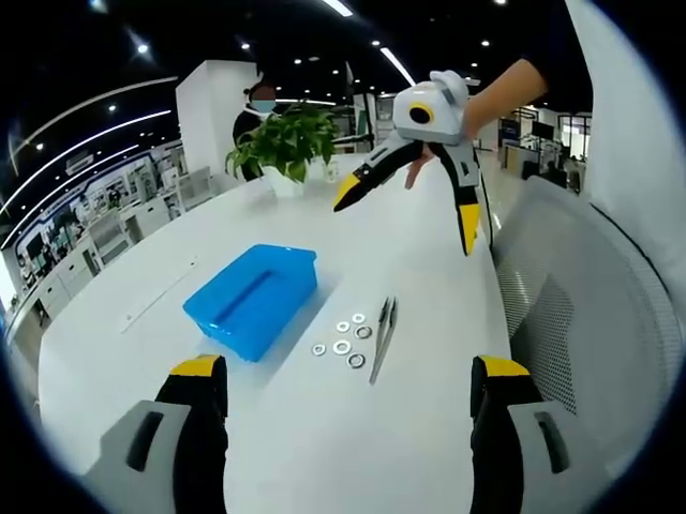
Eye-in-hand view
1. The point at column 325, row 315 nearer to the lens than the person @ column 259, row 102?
yes
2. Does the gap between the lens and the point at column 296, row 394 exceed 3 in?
yes
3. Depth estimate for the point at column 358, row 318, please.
I'd say 0.269 m.
